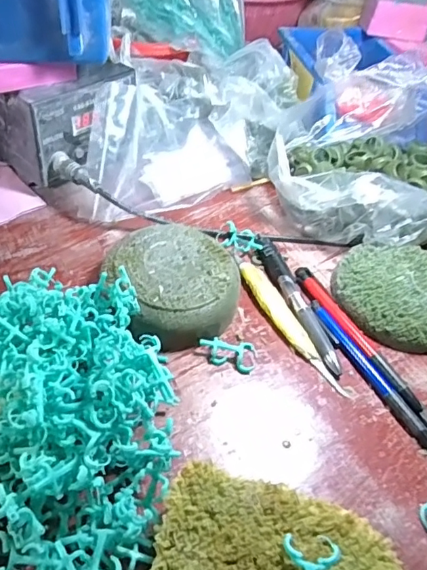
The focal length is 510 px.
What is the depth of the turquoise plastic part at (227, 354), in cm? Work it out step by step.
Endpoints: (199, 344), (255, 353)
Actual span: about 4.1 cm
Span in the image = sqrt((255 - 199)^2 + (353 - 344)^2) = 57 px
Distance from the camera = focal length * actual span / span in the image = 510 * 4.1 / 57 = 36.7 cm
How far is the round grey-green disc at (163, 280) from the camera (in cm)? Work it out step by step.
Endpoints: (101, 271), (239, 271)
Actual span: about 10.6 cm
Span in the image = 239 - 101 = 138 px
Distance from the camera = focal length * actual span / span in the image = 510 * 10.6 / 138 = 39.2 cm
